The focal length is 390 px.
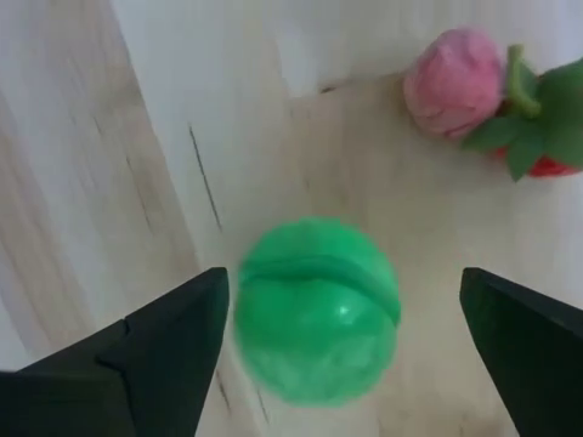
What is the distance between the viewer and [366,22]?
12.5 cm

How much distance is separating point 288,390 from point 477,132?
9.3 cm

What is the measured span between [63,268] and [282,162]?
0.287 feet

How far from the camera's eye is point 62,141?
0.138 meters

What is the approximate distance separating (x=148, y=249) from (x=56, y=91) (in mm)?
60

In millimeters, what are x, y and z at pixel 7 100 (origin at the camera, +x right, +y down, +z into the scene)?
(-94, -39, 137)

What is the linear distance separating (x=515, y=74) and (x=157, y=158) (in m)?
0.114

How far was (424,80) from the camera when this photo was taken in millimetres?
110

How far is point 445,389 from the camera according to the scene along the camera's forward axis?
145 millimetres

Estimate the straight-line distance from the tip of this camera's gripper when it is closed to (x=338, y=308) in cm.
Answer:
1.0

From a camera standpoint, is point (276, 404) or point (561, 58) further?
point (276, 404)

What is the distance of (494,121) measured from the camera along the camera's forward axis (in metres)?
0.111

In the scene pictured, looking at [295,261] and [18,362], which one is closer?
[295,261]

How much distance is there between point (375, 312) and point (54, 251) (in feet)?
0.377

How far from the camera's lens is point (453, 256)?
0.136 metres

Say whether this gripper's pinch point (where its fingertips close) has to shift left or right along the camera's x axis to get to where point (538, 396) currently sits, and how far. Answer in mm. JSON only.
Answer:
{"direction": "right", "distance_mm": 31}

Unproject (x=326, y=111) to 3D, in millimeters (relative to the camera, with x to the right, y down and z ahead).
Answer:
(12, -35, 130)

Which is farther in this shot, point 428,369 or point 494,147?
point 428,369

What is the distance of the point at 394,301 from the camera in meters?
0.110

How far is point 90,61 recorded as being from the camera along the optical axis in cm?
13.3

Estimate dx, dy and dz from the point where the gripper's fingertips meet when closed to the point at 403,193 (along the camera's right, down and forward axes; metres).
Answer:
(0.020, -0.027, 0.025)

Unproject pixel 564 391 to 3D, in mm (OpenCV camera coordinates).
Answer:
(50, 32, 68)

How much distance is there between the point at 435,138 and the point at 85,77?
0.117 m

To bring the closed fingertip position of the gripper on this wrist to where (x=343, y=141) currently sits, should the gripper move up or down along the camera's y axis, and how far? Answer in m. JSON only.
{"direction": "up", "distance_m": 0.045}

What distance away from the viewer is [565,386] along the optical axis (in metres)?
0.067
